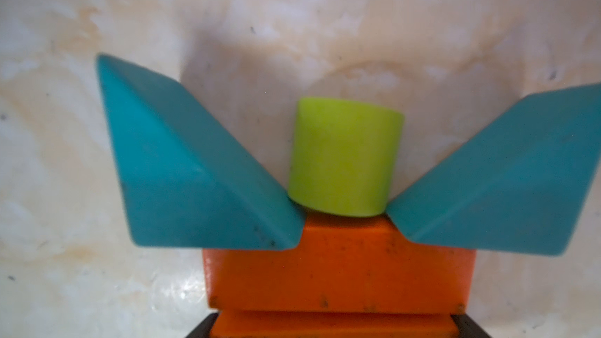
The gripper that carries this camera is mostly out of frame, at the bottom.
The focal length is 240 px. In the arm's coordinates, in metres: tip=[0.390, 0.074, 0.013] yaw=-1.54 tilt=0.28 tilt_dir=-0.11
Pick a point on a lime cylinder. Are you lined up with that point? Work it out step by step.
Lime cylinder: at (345, 159)
Going straight down, the gripper lands at: (326, 331)
Error right in the image: about 0.004 m
Error up in the image: about 0.065 m
Image right, in the arm's axes = (cos(yaw), sin(yaw)) = (cos(-1.54), sin(-1.54)) = (0.031, -1.000)
Image up, in the arm's axes = (-sin(yaw), cos(yaw)) = (1.000, 0.031)
Move = error right * image right + error up * image up = 0.004 * (0.031, -1.000) + 0.065 * (1.000, 0.031) = (0.065, -0.002) m
Goal = tip + move = (0.390, 0.074) + (0.065, -0.002) = (0.455, 0.072) m
Distance to move = sqrt(0.065^2 + (-0.002)^2) = 0.065 m
Lined up (within 0.02 m)? 0.065 >= 0.02, so no
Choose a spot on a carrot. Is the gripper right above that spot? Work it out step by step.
Carrot: at (338, 243)
Going straight down, the gripper lands at: (326, 331)
Error right in the image: about 0.002 m
Error up in the image: about 0.040 m
Image right, in the arm's axes = (cos(yaw), sin(yaw)) = (cos(-1.54), sin(-1.54)) = (0.031, -1.000)
Image up, in the arm's axes = (-sin(yaw), cos(yaw)) = (1.000, 0.031)
Move = error right * image right + error up * image up = 0.002 * (0.031, -1.000) + 0.040 * (1.000, 0.031) = (0.040, -0.001) m
Goal = tip + move = (0.390, 0.074) + (0.040, -0.001) = (0.430, 0.073) m
Distance to move = sqrt(0.040^2 + (-0.001)^2) = 0.040 m
Lined up (within 0.02 m)? 0.040 >= 0.02, so no
